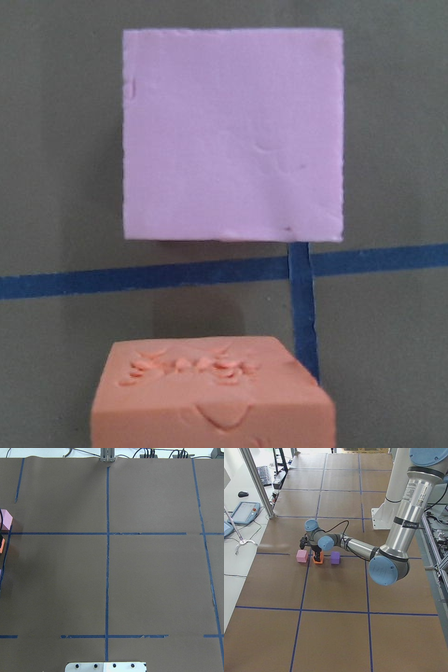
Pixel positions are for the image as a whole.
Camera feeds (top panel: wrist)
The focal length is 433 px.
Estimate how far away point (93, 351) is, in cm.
18.2
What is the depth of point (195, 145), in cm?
12.2
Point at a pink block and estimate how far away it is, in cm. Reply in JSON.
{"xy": [232, 135], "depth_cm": 12.2}
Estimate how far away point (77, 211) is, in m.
0.18
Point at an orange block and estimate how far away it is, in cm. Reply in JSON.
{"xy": [212, 392], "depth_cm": 11.4}
